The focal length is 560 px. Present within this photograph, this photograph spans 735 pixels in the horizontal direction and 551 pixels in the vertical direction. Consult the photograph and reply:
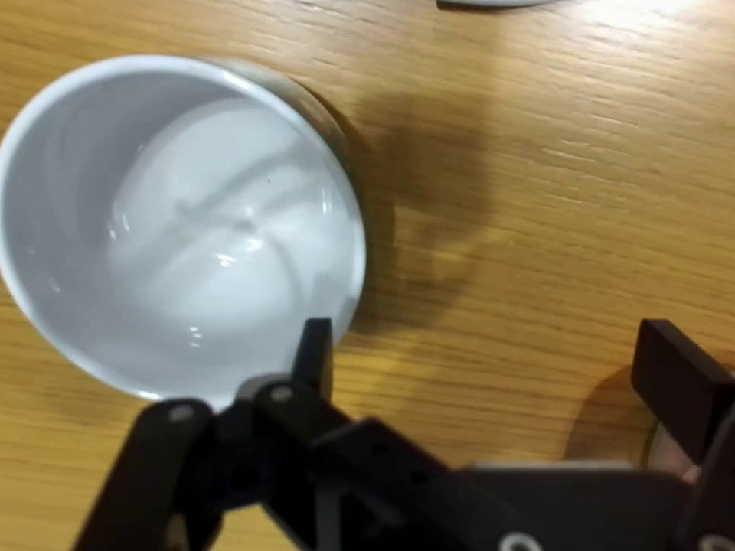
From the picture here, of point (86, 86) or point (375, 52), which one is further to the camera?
point (375, 52)

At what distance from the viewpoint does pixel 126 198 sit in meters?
0.236

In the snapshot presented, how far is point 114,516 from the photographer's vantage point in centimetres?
8.3

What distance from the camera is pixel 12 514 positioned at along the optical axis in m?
0.343

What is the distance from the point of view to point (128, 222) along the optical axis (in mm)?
238

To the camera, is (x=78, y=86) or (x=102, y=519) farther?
(x=78, y=86)

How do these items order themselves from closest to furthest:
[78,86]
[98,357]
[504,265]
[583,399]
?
1. [78,86]
2. [98,357]
3. [504,265]
4. [583,399]

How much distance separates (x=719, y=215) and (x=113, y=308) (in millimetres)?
273

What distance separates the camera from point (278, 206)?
25.4 cm

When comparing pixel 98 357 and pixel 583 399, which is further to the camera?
pixel 583 399

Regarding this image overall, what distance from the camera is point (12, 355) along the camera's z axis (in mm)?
302

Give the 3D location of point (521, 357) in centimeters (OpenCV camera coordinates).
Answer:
(8.1, 4.4, 29.5)

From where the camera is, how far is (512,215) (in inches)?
10.48

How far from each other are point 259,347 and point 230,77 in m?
0.118

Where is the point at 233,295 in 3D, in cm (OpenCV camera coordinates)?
(-6.1, 0.9, 25.6)

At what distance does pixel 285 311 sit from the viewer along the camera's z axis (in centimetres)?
25.3

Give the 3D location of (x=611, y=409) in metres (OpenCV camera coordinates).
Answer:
(0.134, 0.074, 0.306)

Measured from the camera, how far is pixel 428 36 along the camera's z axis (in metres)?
0.238

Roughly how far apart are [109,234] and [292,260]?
3.02 inches

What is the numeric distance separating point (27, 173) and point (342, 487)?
0.149m

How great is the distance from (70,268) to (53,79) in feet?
0.323

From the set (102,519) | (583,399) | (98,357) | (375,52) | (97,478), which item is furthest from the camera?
(97,478)

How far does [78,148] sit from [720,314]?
299 millimetres
